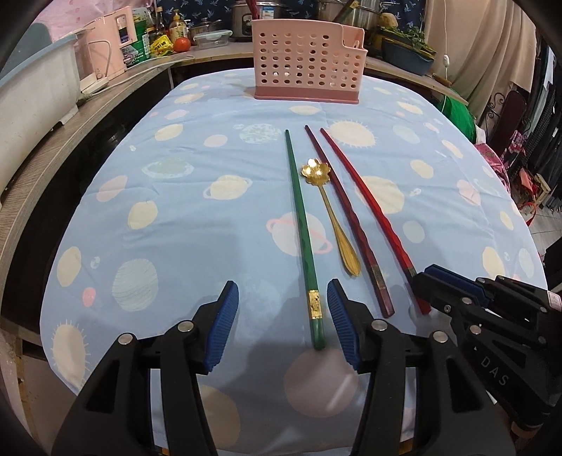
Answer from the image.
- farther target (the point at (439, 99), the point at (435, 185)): The point at (439, 99).
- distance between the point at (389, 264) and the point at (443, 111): 40 in.
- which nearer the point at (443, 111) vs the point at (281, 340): The point at (281, 340).
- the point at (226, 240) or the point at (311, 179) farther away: The point at (311, 179).
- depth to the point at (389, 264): 6 in.
